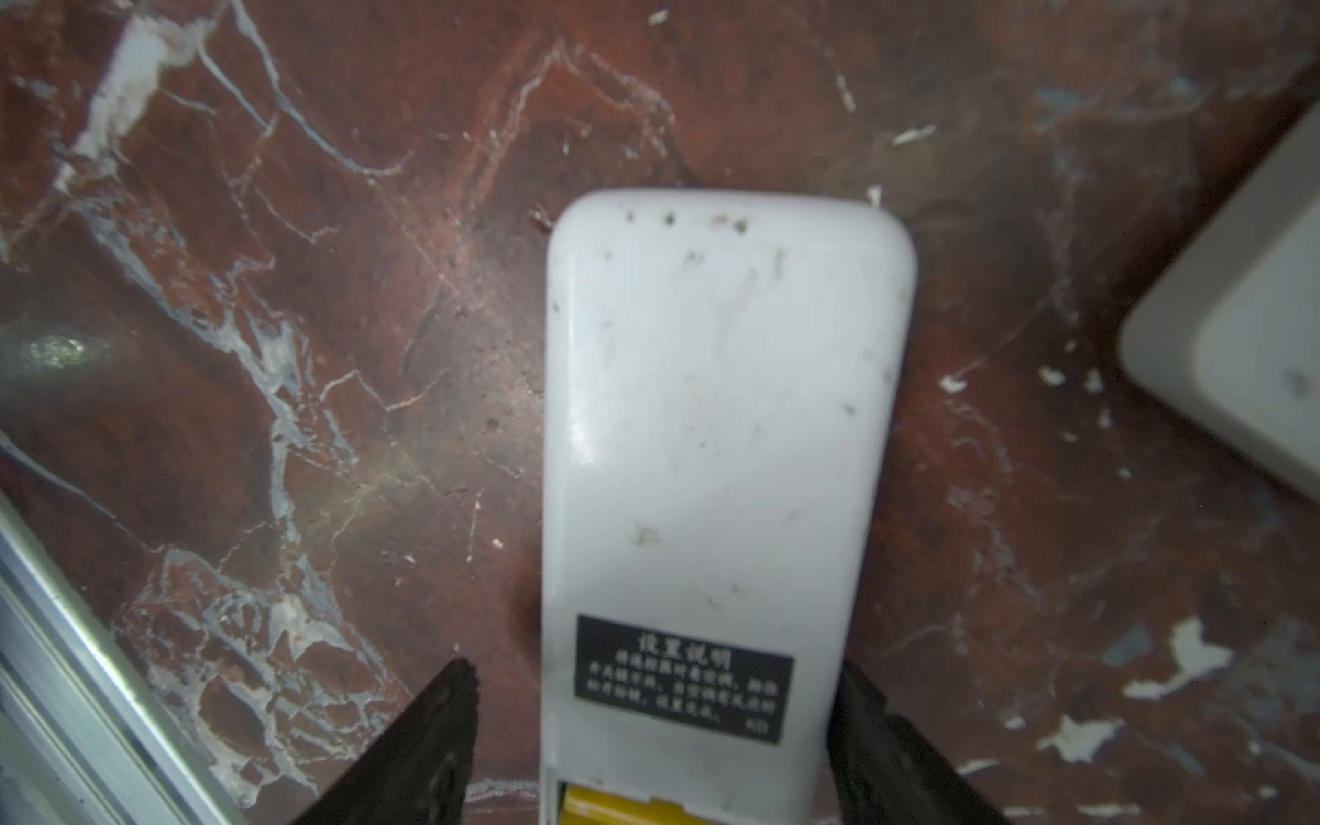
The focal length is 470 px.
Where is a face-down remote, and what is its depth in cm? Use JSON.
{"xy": [720, 428], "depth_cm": 6.9}
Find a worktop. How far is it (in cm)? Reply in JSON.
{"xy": [286, 286], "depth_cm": 9.9}
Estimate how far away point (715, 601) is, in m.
0.075
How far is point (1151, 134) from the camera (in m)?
0.066
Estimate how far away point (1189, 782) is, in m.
0.086
